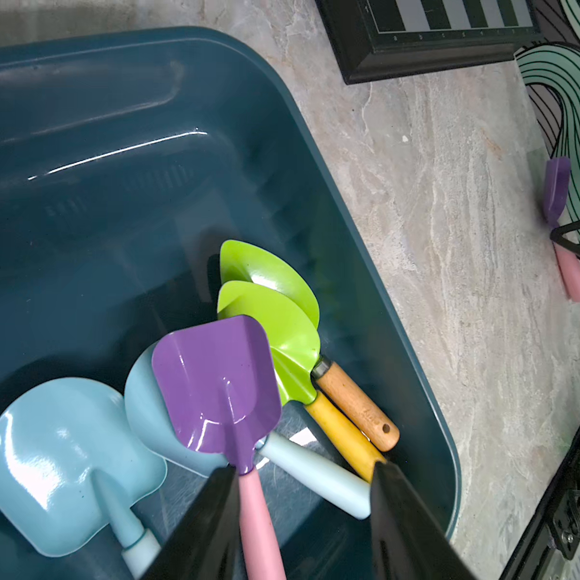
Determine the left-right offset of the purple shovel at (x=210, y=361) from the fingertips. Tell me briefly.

From here, 0.056 m left.

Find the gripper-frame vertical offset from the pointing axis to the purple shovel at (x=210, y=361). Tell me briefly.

You'd move 0.033 m down.

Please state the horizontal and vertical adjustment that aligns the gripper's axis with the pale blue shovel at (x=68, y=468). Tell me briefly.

Go 0.132 m left and 0.076 m down.

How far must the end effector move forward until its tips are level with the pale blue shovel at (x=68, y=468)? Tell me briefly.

Still 0.059 m.

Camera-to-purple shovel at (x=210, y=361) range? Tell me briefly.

The depth is 0.194 m.

